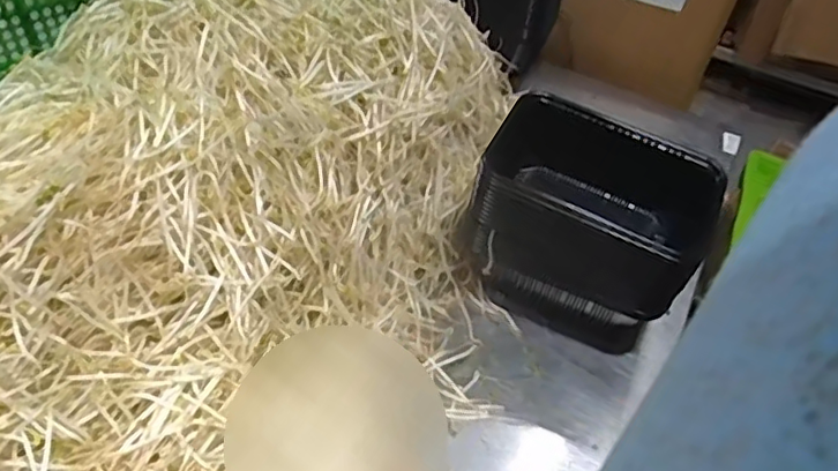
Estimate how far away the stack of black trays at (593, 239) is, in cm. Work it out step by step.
Opposite edges: (480, 162), (707, 254)
Physical size ≈ 21.3 cm
Size in the image = √((707 − 480)² + (254 − 162)²) = 245 px
Focal length ≈ 680 px
Depth = focal length × physical size ÷ size in the image = 680 × 21.3 ÷ 245 = 59.1 cm
